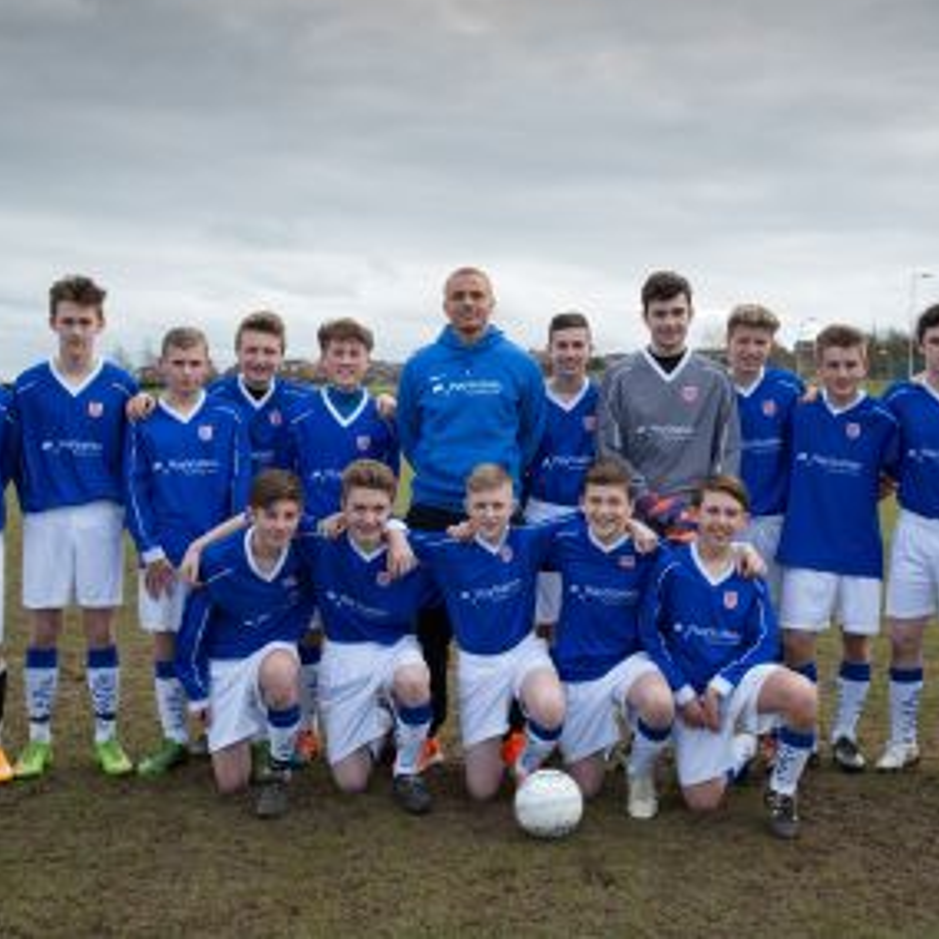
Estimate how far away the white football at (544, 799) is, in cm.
431.6
